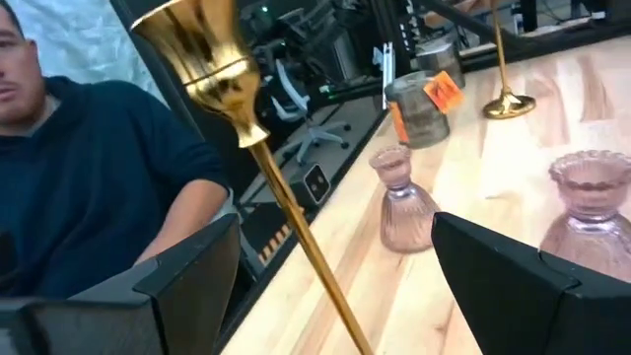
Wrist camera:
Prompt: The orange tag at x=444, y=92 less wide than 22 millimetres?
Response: Nope

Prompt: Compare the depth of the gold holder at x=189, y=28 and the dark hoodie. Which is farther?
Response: The dark hoodie

